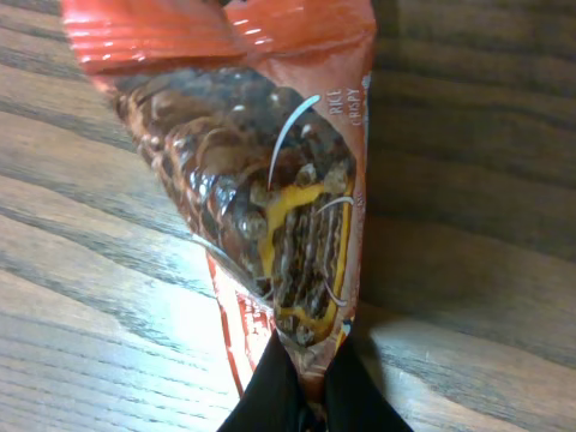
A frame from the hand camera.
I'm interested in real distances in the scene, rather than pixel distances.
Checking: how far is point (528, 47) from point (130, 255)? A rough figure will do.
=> 11 cm.
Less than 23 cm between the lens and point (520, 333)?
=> Yes.
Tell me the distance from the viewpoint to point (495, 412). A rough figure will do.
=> 10 cm.
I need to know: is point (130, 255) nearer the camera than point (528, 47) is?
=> No.
